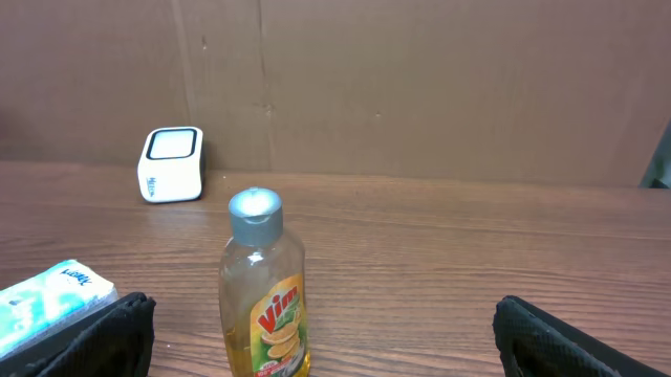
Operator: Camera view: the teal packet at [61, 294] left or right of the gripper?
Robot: left
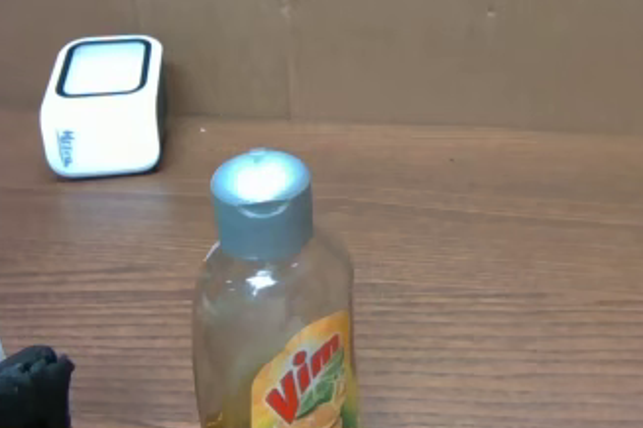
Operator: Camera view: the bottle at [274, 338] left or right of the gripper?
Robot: left
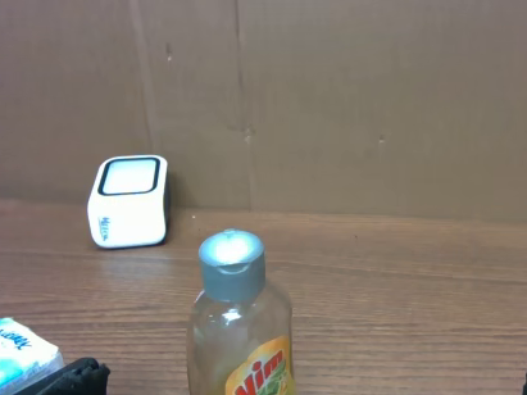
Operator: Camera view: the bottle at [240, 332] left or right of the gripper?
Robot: left
